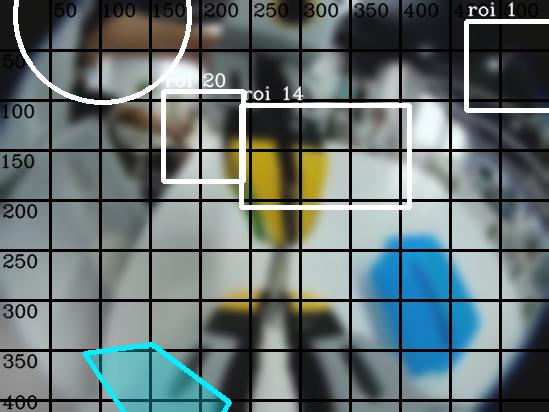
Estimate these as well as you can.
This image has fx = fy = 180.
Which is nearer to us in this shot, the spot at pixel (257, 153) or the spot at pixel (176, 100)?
spot at pixel (257, 153)
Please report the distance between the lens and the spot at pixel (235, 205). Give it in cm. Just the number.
25.3
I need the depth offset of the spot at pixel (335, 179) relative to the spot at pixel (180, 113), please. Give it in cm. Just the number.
-274.5
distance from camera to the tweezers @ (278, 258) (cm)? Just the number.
8.9
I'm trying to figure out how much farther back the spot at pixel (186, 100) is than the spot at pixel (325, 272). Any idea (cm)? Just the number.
298.5
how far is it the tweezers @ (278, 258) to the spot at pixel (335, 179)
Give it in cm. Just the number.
33.5
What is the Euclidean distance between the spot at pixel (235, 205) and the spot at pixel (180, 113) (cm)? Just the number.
407.6
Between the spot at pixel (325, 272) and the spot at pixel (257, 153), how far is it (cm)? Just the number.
16.1
